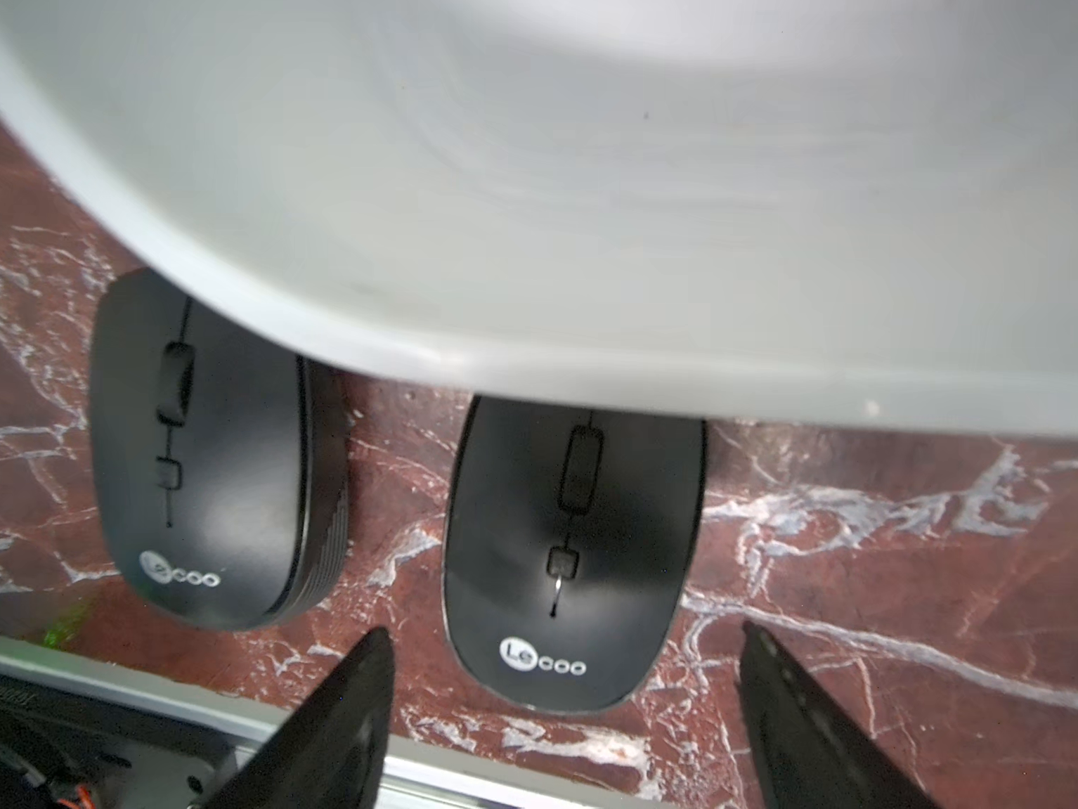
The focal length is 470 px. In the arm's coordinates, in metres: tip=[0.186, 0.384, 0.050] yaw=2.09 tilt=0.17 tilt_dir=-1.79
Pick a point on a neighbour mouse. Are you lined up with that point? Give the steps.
Neighbour mouse: pixel (208, 469)
Where the gripper would land: (575, 613)
Offset right in the image ≈ -0.084 m
Offset up in the image ≈ 0.027 m
Image right, in the arm's axes = (cos(yaw), sin(yaw)) = (cos(2.09), sin(2.09)) = (-0.496, 0.868)
Image up, in the arm's axes = (-sin(yaw), cos(yaw)) = (-0.868, -0.496)
Move = offset right · image right + offset up · image up = -0.084 · (-0.496, 0.868) + 0.027 · (-0.868, -0.496) = (0.018, -0.086) m
New position = tip + move = (0.186, 0.384) + (0.018, -0.086) = (0.204, 0.298) m
Distance to move = √(0.018² + (-0.086)²) = 0.088 m
Lined up (within 0.02 m)? 0.088 ≥ 0.02, so no
